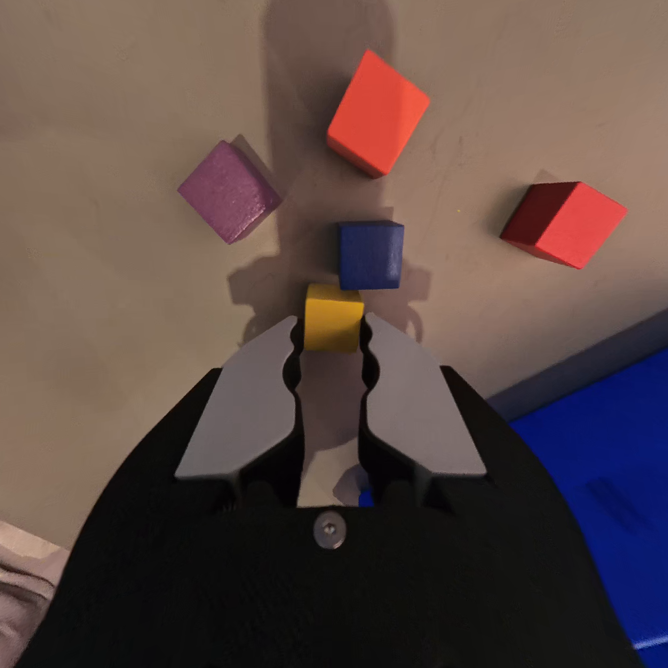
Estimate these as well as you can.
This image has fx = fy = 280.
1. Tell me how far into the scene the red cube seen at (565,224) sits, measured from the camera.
4.3 in.
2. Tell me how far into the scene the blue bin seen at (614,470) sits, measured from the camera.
5.2 in.
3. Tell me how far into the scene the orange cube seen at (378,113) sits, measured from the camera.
3.6 in.
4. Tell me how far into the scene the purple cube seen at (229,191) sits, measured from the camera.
4.0 in.
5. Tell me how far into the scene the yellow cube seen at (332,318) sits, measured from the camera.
4.8 in.
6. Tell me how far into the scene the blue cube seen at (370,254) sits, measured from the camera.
4.4 in.
